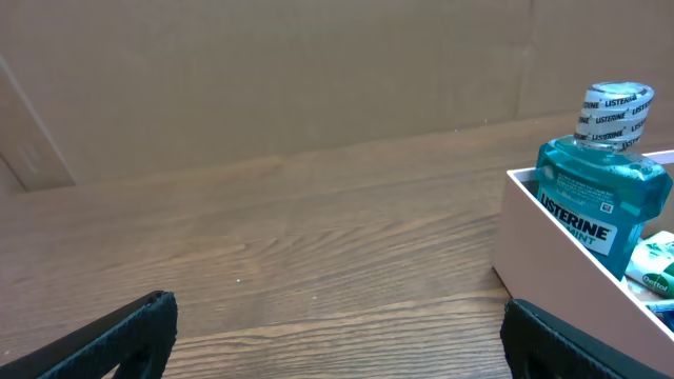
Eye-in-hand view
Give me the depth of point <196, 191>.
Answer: The depth is 53.0 centimetres.
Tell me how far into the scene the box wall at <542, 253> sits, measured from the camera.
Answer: Around 23.2 centimetres.
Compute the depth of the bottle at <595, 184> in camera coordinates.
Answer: Depth: 21.4 centimetres.
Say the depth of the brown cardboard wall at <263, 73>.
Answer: Close to 53.6 centimetres.
